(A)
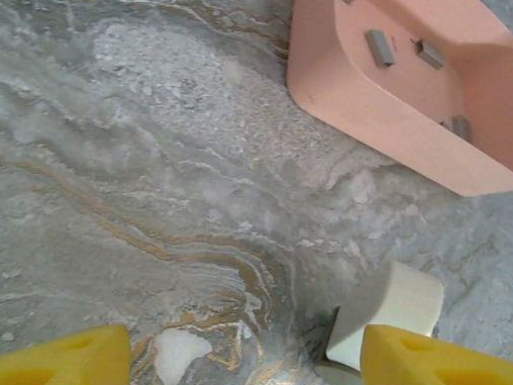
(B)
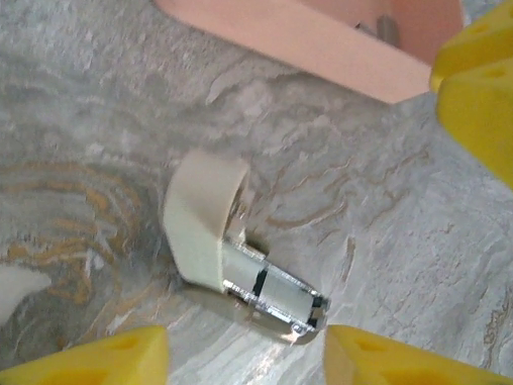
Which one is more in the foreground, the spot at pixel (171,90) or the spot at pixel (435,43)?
spot at pixel (171,90)
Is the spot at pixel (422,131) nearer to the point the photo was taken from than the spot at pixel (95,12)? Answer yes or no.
No.
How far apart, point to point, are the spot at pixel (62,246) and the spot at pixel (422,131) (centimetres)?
22.6
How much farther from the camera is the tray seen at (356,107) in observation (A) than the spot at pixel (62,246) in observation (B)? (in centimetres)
6.0
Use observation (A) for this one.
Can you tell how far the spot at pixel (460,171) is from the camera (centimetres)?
23.6
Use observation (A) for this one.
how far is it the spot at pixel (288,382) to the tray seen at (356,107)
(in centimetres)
12.7
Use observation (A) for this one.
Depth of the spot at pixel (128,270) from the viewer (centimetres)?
13.5
